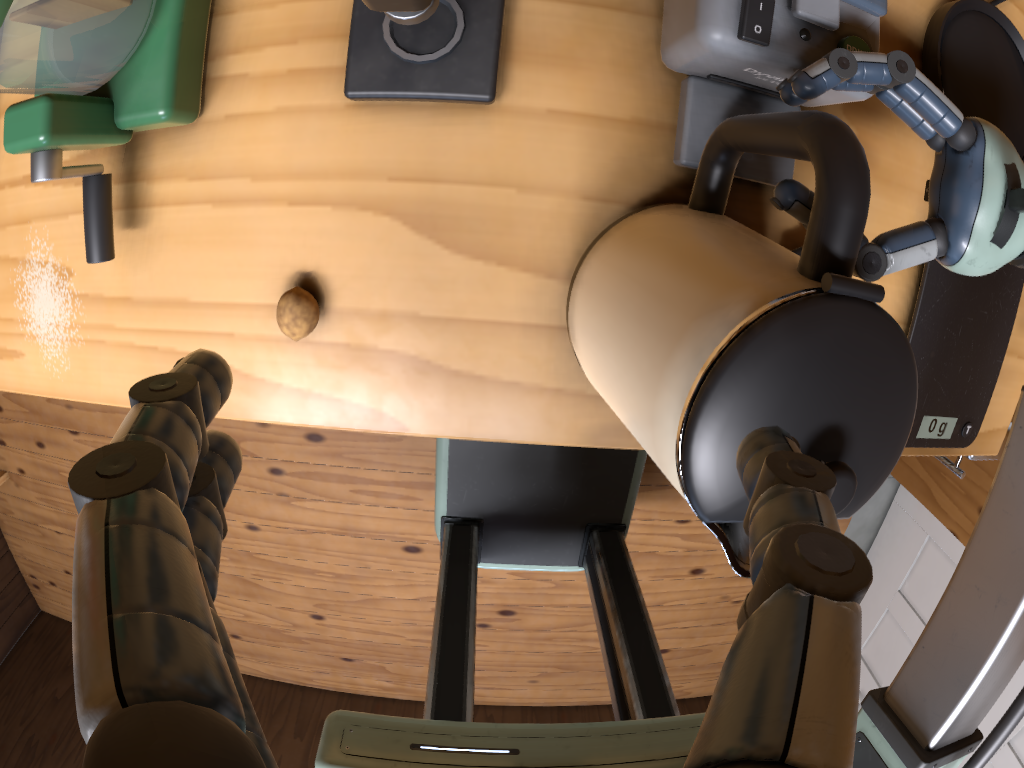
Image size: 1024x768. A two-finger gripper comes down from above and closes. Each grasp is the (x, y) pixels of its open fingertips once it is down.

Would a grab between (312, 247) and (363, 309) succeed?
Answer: No

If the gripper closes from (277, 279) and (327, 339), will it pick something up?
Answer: Yes

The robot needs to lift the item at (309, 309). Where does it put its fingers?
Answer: [[274, 311], [334, 306]]

